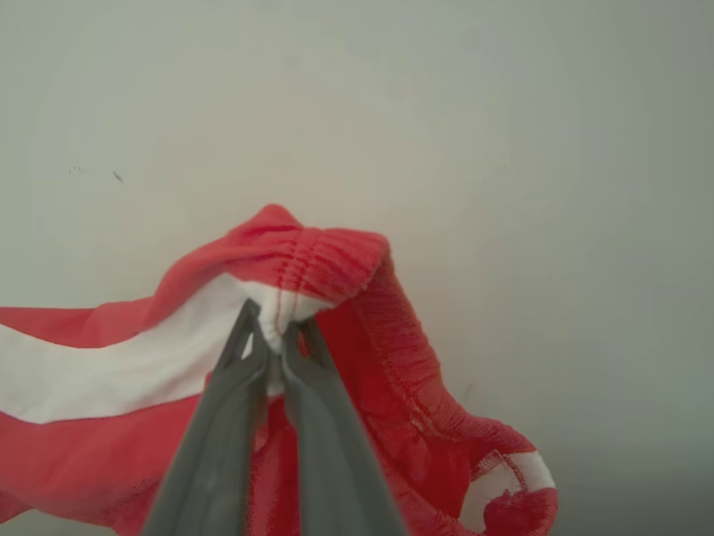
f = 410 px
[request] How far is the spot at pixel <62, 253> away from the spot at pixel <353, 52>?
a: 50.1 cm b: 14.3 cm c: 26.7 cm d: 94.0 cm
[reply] c
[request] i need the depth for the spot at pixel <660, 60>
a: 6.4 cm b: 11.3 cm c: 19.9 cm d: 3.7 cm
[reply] c
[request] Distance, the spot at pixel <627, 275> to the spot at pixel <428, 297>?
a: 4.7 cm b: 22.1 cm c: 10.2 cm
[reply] c
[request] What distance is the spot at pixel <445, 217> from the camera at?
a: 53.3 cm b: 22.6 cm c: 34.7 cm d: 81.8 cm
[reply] b
